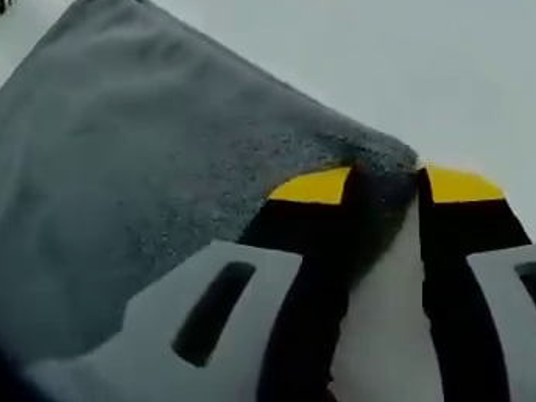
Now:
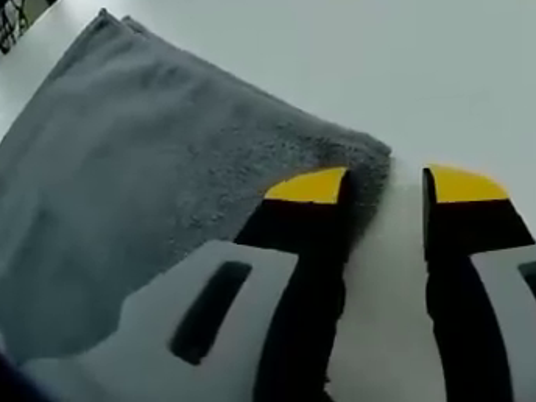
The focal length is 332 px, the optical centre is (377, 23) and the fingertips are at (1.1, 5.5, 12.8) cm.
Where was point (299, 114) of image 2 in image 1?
[317, 107]
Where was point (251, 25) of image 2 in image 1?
[262, 3]
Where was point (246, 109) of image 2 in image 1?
[256, 97]
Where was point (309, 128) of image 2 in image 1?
[328, 125]
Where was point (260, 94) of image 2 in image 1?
[272, 81]
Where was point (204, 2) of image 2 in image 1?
out of view
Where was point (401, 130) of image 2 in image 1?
[419, 129]
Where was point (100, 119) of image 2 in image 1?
[93, 91]
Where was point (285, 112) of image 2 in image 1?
[301, 104]
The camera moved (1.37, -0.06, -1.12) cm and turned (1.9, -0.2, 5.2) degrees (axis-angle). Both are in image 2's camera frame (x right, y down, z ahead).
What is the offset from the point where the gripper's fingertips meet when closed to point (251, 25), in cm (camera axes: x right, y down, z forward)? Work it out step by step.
Match in image 1: (262, 3)
Lens distortion: too large to triangulate
Depth by eye ≈ 24.7 cm
Right of the camera ≈ -9.9 cm
Down from the camera ≈ 0.2 cm
From the fingertips = (right, down, depth) - fingertips = (-9.9, 0.2, 24.7) - (1.1, 5.5, 12.8) = (-11.0, -5.3, 11.9) cm
Between the fingers? no
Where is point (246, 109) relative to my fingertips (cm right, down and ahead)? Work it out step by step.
Match in image 1: (256, 97)
Lens distortion: too large to triangulate
Depth by eye ≈ 17.2 cm
Right of the camera ≈ -7.4 cm
Down from the camera ≈ 4.9 cm
From the fingertips = (right, down, depth) - fingertips = (-7.4, 4.9, 17.2) - (1.1, 5.5, 12.8) = (-8.5, -0.6, 4.4) cm
Between the fingers? no
